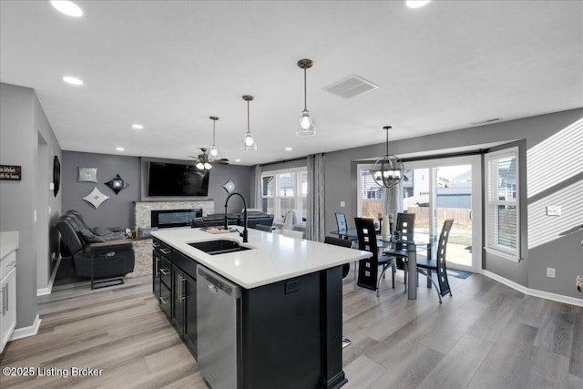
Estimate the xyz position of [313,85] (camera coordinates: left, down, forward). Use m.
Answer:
(-0.22, -1.10, 2.66)

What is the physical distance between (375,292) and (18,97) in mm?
4761

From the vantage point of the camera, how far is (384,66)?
228cm

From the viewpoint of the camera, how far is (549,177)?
3568mm

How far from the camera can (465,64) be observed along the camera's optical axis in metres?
2.24

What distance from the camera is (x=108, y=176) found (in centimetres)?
729

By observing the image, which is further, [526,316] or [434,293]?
[434,293]

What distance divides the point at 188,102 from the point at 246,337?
2.71 metres

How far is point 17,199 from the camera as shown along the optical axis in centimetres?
263

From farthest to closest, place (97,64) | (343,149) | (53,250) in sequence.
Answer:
(343,149) > (53,250) > (97,64)

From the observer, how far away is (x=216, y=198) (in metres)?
9.23

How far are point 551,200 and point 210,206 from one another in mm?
8266

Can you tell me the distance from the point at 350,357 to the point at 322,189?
190 inches

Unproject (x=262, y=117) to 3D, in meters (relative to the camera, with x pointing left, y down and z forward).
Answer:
(0.41, -1.10, 3.76)

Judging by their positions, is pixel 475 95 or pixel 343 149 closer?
pixel 475 95

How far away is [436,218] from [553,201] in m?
1.88

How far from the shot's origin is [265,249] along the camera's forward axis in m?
2.38

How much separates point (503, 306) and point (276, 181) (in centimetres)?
672

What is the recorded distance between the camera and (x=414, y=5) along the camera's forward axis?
1543mm

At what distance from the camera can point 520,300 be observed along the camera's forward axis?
11.5 feet

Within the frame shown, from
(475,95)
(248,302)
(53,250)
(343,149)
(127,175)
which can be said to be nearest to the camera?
(248,302)

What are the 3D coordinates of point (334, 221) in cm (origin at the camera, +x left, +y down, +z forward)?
(-107, 68, 655)

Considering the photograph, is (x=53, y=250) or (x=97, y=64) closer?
(x=97, y=64)
